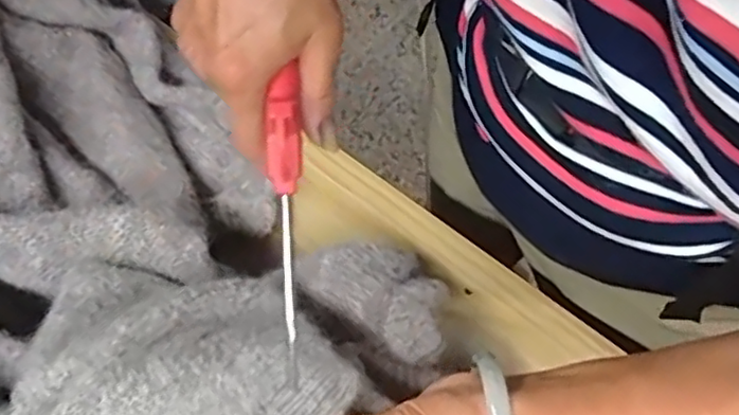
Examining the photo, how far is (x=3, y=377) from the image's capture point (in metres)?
0.431

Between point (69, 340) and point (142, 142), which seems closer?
point (69, 340)

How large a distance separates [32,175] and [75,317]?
0.135m

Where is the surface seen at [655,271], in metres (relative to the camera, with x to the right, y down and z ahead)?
(0.191, 0.043, 0.444)

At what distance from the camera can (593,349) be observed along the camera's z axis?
1.765 feet

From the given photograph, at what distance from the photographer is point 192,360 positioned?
0.368 metres

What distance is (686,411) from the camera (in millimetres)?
324

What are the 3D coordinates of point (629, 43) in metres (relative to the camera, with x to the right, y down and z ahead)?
(0.094, -0.059, 0.240)

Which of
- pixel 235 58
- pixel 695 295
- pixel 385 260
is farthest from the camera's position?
pixel 385 260

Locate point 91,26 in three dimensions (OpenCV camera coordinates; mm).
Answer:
(-236, -153, 565)

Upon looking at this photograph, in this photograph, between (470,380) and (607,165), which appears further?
(470,380)

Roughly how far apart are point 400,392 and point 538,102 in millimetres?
207

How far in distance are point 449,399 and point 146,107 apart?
1.160 feet

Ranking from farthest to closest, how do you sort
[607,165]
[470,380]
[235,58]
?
[470,380] → [607,165] → [235,58]

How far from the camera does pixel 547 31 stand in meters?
0.283

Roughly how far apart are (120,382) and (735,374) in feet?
1.029

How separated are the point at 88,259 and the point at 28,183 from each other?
0.080m

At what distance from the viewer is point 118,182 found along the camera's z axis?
0.522 meters

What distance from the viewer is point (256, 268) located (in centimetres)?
53.4

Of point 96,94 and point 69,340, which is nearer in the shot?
point 69,340

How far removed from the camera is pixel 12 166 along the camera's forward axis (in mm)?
473

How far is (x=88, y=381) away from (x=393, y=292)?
0.689ft

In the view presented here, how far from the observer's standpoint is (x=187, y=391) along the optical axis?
36.1 centimetres
